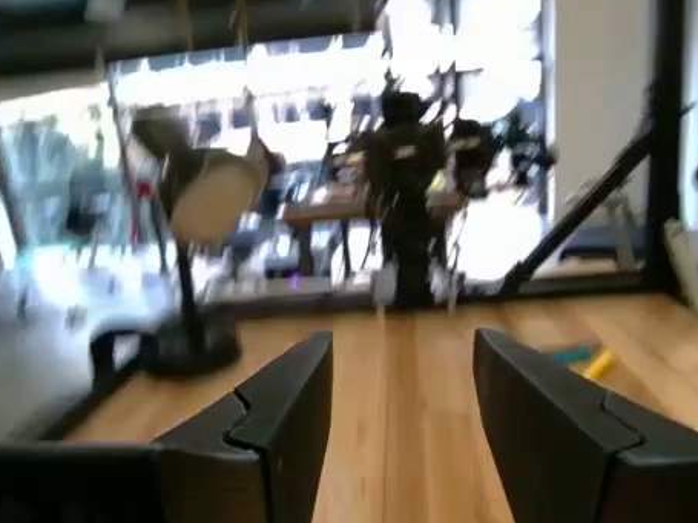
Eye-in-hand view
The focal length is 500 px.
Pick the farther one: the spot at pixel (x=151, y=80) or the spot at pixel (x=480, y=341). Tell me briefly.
That's the spot at pixel (x=151, y=80).
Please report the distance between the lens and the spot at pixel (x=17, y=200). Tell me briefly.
Roughly 14.3 feet.
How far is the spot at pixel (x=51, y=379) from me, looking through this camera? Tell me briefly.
About 8.7 feet from the camera.
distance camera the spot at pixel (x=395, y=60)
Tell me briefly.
That's 11.2 feet.
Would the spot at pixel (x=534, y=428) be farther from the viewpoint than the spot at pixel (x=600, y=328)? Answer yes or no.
no
